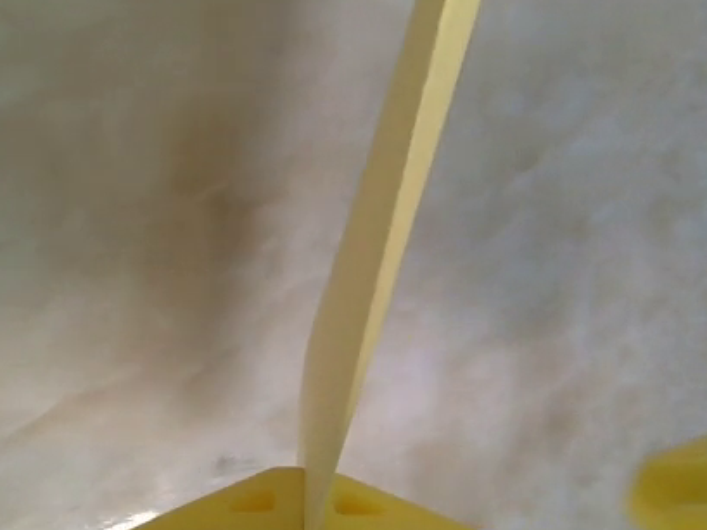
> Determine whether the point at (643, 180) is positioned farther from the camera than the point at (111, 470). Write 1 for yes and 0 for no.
1
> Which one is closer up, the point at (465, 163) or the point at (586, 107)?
point at (465, 163)
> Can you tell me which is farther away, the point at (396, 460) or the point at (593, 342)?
point at (593, 342)
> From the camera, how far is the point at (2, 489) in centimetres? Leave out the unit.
13.2
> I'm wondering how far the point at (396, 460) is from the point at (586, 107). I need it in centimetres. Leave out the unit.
17.2
